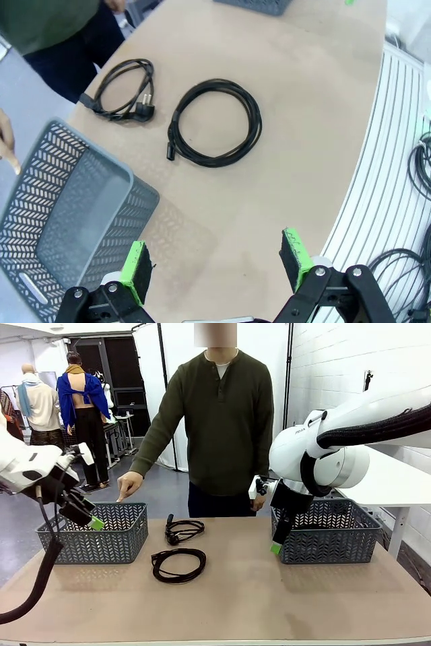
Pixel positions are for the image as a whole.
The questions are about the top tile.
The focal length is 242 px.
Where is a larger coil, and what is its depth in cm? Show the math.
Location: (216, 131)
Edge pixels: (173, 114), (261, 132)
Apparent span = sqrt((261 - 173)^2 + (132 - 114)^2) = 90 px
True span ≈ 16.2 cm
Depth = focal length * true span / apparent span = 242 * 16.2 / 90 = 43.6 cm
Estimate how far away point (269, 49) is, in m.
0.469
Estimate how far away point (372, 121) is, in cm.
55.7
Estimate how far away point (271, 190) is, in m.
0.396
